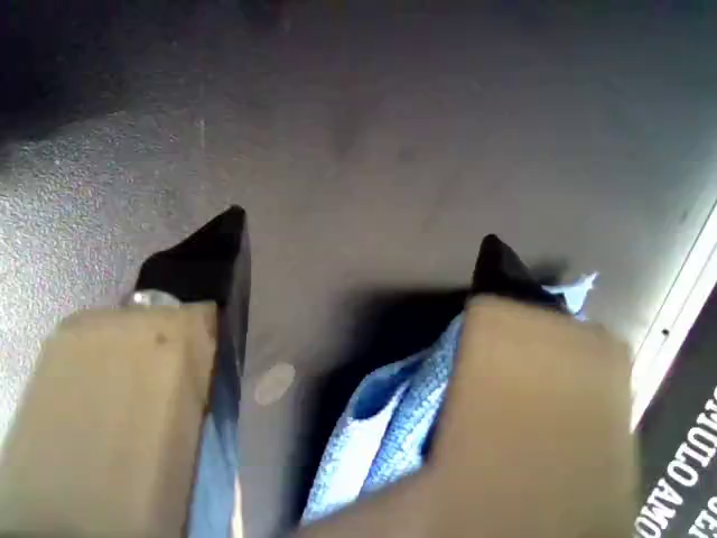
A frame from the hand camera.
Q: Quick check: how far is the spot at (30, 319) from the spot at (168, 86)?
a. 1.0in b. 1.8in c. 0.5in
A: b
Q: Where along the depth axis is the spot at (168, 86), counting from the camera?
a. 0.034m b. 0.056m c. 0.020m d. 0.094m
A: d
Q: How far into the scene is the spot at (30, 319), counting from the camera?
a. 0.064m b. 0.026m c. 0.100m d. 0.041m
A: c
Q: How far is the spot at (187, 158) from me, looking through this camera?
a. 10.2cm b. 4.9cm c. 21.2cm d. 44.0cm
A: a
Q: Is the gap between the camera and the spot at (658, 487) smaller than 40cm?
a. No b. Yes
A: a
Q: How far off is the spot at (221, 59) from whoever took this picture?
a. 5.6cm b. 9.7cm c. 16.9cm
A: b
